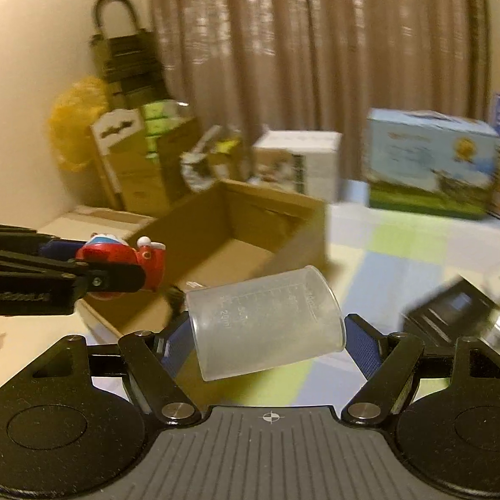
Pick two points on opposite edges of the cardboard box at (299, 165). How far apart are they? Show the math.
True size ~ 18.6 cm
Edge pixels: (255, 165), (339, 166)
Apparent size = sqrt((339 - 255)**2 + (166 - 165)**2) = 84 px
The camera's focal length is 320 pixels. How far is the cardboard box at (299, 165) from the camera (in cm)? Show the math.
Distance from the camera = focal length * true size / apparent size = 320 * 18.6 / 84 = 70.9 cm
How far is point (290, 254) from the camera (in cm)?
39.7
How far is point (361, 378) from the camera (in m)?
0.353
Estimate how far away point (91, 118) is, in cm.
128.0
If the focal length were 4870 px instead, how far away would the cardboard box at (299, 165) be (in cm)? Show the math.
Distance from the camera = focal length * true size / apparent size = 4870 * 18.6 / 84 = 1078.4 cm
